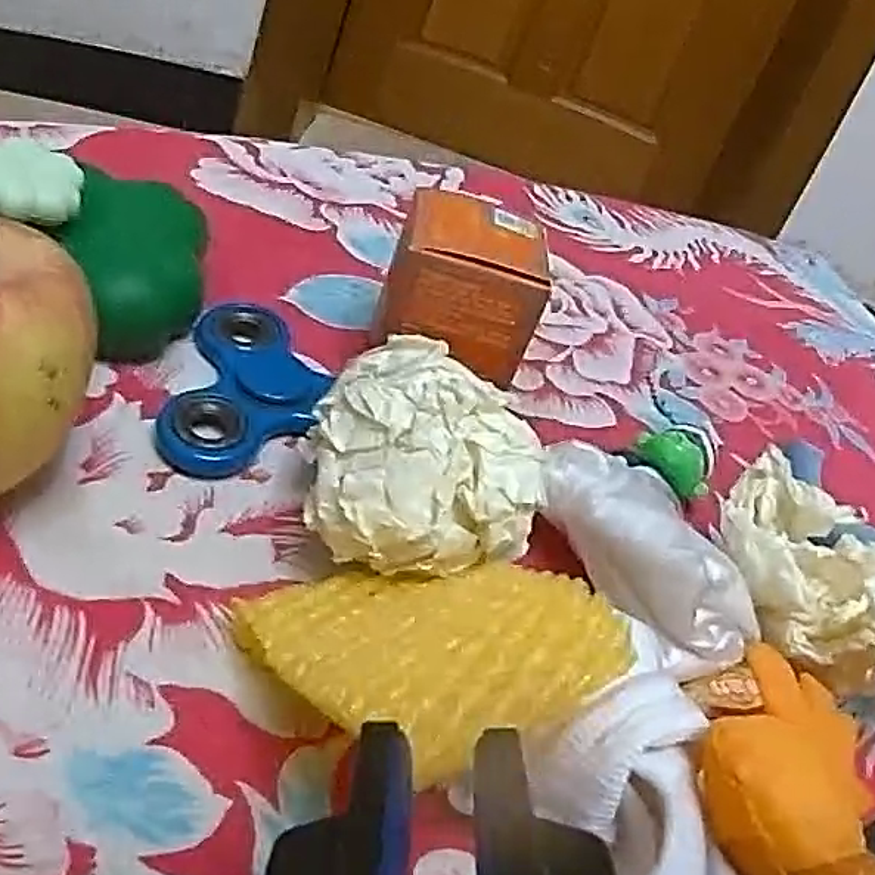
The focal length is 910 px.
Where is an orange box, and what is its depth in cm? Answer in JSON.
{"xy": [465, 282], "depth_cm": 25.4}
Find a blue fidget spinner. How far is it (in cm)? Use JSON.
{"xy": [236, 393], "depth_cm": 24.7}
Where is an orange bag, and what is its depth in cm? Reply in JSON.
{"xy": [797, 799], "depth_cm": 14.9}
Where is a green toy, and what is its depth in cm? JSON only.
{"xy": [140, 253], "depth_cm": 25.1}
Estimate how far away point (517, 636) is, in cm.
17.9
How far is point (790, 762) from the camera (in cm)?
15.5
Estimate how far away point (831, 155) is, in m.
1.39
